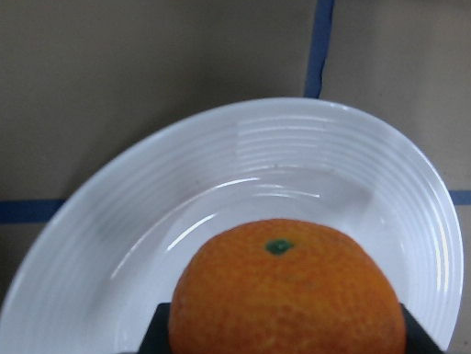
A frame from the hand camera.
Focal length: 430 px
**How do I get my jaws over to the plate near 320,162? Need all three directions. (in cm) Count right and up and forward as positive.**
2.2, 5.7, 3.8

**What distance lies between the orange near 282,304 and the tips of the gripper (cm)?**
5.5

